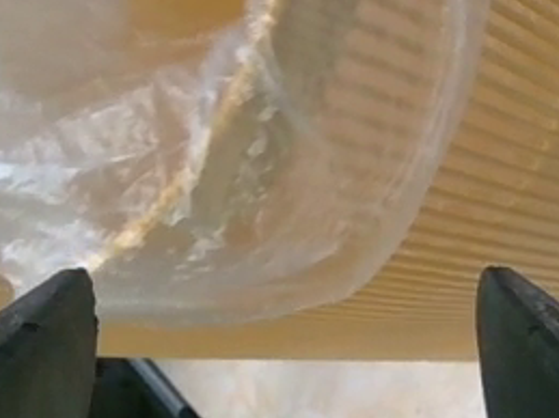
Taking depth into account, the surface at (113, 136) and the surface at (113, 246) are 0.8 in apart.
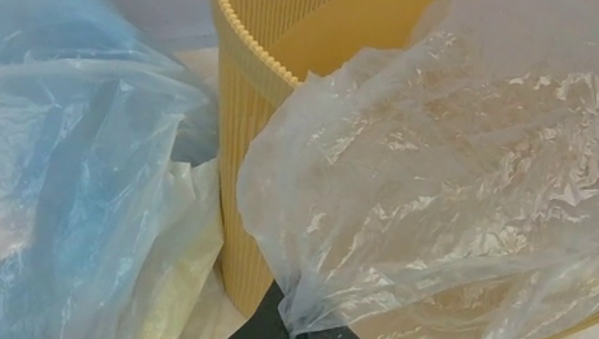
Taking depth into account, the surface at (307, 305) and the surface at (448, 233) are 1.6 in apart.
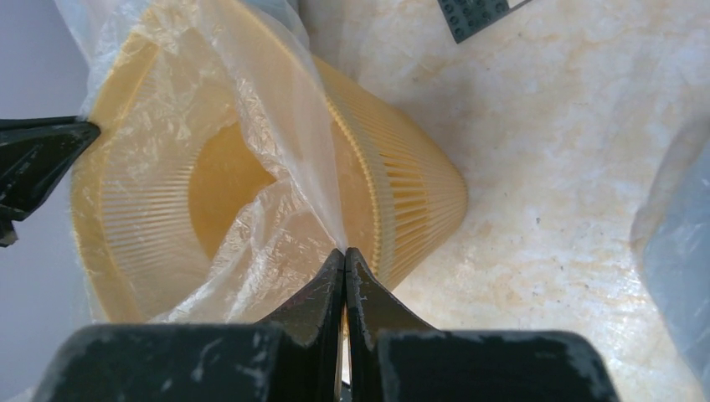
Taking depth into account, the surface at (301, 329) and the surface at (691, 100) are 17.0 in apart.
